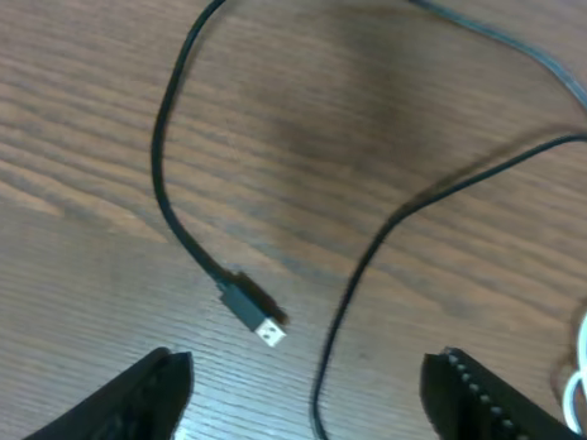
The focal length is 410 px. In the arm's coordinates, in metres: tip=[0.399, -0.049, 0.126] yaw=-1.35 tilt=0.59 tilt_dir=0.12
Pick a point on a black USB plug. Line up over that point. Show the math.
Black USB plug: at (252, 305)
Where the gripper would land: (291, 320)
Offset right in the picture ~ -0.022 m
Offset up in the picture ~ 0.009 m
Picture right, in the arm's axes = (cos(yaw), sin(yaw)) = (cos(-1.35), sin(-1.35)) = (0.219, -0.976)
Picture up, in the arm's axes = (-sin(yaw), cos(yaw)) = (0.976, 0.219)
Move = offset right * picture right + offset up * picture up = -0.022 * (0.219, -0.976) + 0.009 * (0.976, 0.219) = (0.004, 0.023) m
Goal = tip + move = (0.399, -0.049) + (0.004, 0.023) = (0.403, -0.026) m
Length of the move = sqrt(0.004**2 + 0.023**2) = 0.023 m
Lined up already (within 0.02 m)? 0.023 >= 0.02, so no
